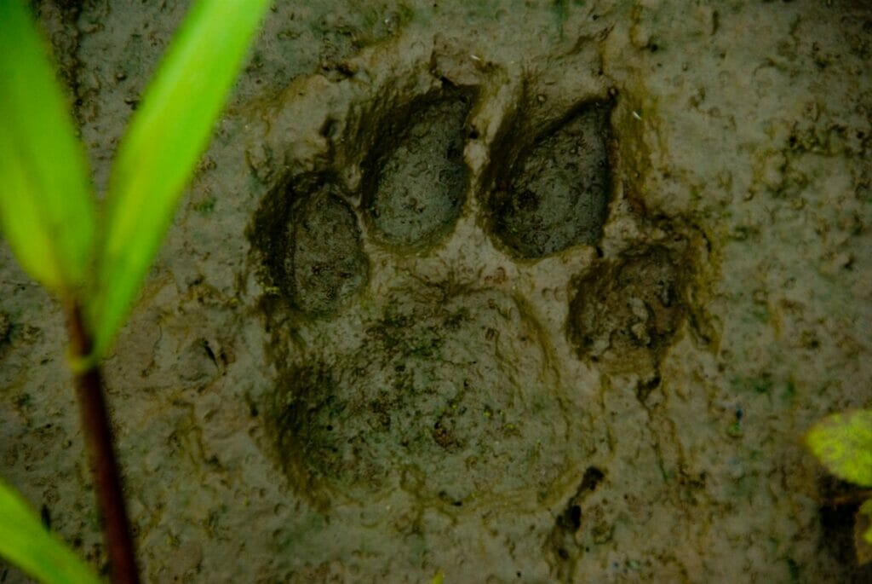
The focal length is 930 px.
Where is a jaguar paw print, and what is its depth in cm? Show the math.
Pixel: (448, 299)
Edges: (382, 499), (521, 94)
Apparent span = √((521 - 382)² + (499 - 94)²) = 428 px
Actual span ≈ 10.2 cm
Depth = focal length · actual span / apparent span = 930 · 10.2 / 428 = 22.2 cm
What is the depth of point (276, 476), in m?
0.215
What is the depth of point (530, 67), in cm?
22.2
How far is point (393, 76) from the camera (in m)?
0.221
